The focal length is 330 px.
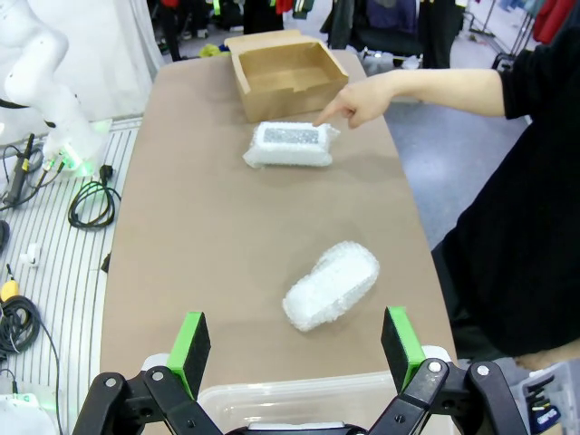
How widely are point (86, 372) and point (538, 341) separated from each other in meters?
0.932

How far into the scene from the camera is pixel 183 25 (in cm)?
239.4

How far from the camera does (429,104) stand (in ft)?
7.107

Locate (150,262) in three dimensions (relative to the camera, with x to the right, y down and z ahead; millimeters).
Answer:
(-252, 68, 558)

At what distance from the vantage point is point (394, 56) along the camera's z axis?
8.073ft

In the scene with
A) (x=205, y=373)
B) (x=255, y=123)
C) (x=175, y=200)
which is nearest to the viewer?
(x=205, y=373)

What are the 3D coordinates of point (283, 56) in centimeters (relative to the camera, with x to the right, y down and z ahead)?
(-2.0, -44.5, 80.1)

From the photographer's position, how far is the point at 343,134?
0.720m

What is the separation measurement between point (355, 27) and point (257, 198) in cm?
192.6

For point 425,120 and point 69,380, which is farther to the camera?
point 425,120

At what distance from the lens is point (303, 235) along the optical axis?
590 mm

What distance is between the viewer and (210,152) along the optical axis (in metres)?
0.689

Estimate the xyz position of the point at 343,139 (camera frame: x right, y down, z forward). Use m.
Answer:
(0.116, -0.190, 0.713)

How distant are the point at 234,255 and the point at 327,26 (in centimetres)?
214.7

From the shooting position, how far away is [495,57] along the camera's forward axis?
106.37 inches

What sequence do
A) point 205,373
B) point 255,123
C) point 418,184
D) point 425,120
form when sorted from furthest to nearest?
point 425,120 > point 418,184 > point 255,123 > point 205,373

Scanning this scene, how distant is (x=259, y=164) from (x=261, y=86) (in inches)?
10.68

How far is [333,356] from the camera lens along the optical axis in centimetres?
48.1

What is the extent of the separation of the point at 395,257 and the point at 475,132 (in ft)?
6.588

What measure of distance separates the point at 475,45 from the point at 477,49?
3.69 inches

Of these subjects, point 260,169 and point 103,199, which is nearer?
point 260,169

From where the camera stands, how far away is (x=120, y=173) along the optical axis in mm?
828

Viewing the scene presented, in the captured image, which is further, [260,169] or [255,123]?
[255,123]
